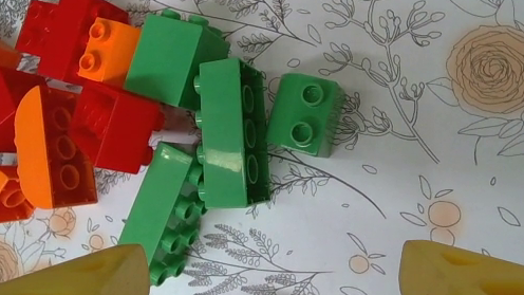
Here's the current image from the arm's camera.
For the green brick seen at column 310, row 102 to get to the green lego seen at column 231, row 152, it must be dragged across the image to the left.
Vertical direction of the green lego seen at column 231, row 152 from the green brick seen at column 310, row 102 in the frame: down
